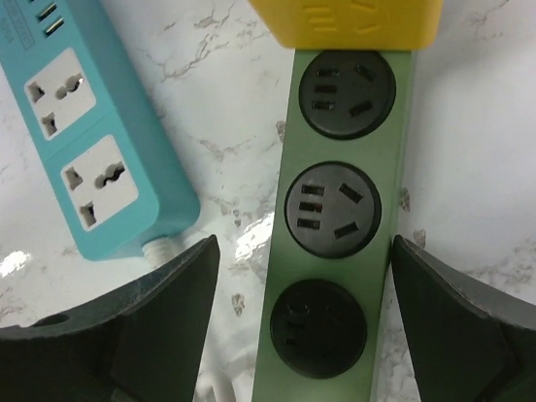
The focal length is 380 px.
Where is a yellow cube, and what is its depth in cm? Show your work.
Position in the image: (322, 5)
Endpoints: (253, 5), (441, 5)
Span in the image = 441 − 253 = 188 px
Real span ≈ 5.6 cm
Depth = focal length × real span ÷ span in the image = 380 × 5.6 ÷ 188 = 11.3 cm
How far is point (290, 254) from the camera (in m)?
0.14
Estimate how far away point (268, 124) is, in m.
0.18
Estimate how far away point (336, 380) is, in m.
0.14
